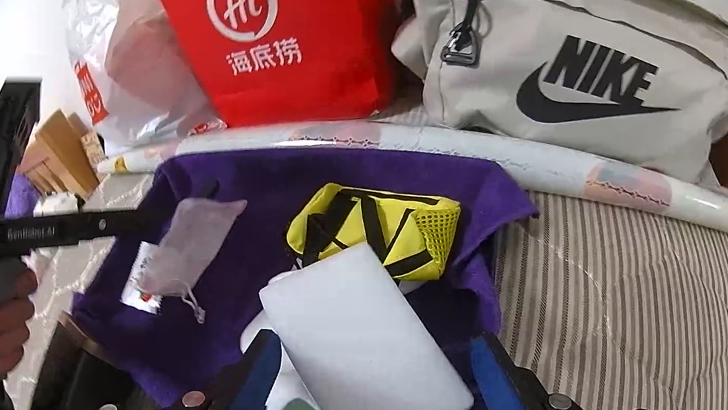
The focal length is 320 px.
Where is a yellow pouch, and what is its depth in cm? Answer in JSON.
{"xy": [409, 232], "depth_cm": 18.4}
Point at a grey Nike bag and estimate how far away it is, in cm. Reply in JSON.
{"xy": [520, 43], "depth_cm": 18.4}
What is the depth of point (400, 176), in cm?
23.2
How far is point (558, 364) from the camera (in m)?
0.165
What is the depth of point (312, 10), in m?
0.222
